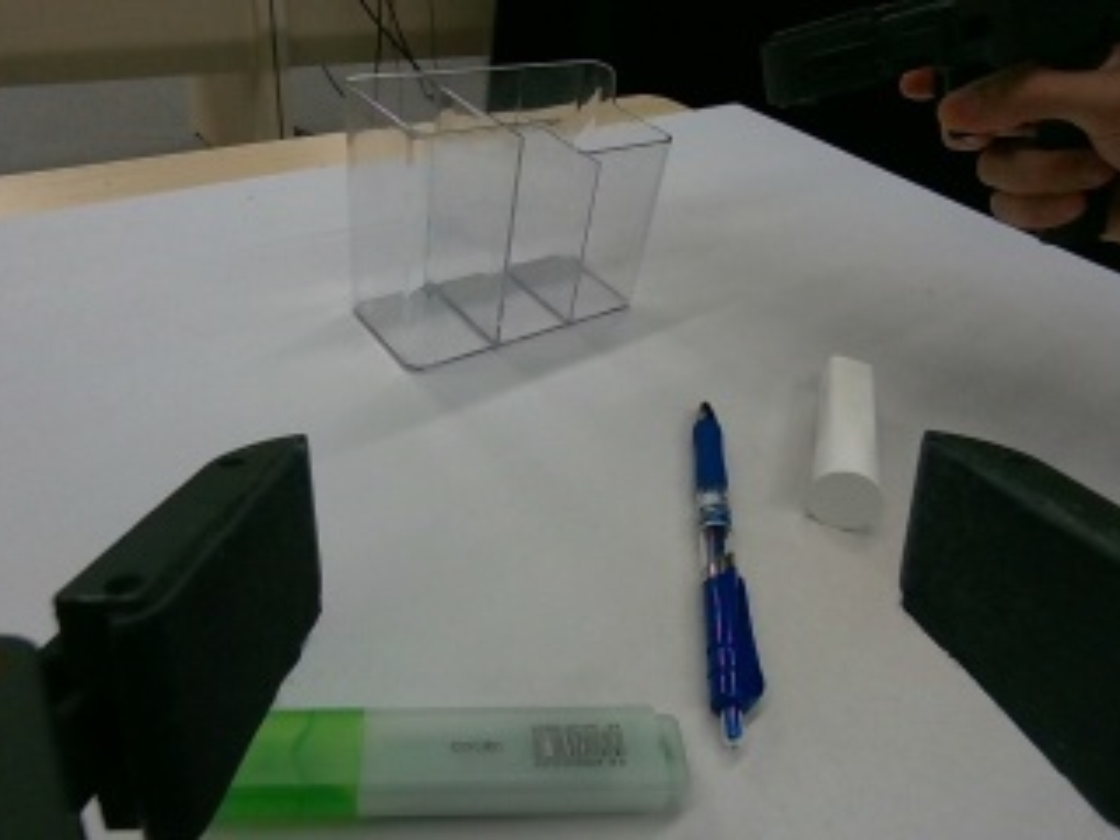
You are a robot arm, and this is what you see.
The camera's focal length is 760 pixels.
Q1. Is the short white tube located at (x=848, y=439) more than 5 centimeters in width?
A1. No

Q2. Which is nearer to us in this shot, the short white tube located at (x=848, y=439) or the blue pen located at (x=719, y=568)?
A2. I'd say the blue pen.

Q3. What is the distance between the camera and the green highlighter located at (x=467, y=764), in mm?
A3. Roughly 178 millimeters.

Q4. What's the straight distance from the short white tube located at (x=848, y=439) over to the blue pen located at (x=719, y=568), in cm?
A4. Approximately 8.0 centimeters.

